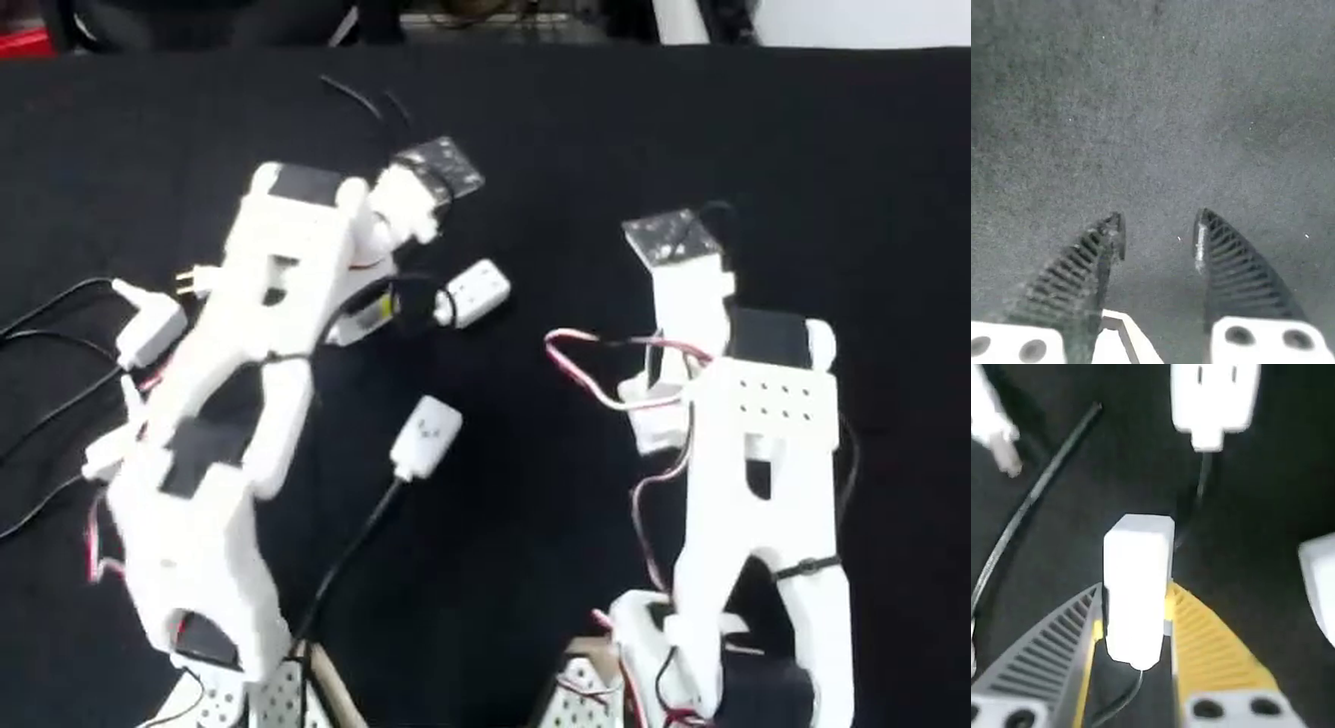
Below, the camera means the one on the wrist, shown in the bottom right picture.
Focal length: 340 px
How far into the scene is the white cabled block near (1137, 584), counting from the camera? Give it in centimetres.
~12.8 centimetres
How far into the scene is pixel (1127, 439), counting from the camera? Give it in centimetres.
~18.3 centimetres
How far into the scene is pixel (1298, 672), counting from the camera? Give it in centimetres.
~20.1 centimetres
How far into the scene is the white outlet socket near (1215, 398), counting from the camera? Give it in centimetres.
~14.6 centimetres
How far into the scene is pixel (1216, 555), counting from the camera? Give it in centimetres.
~19.1 centimetres
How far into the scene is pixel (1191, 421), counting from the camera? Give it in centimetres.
~15.2 centimetres
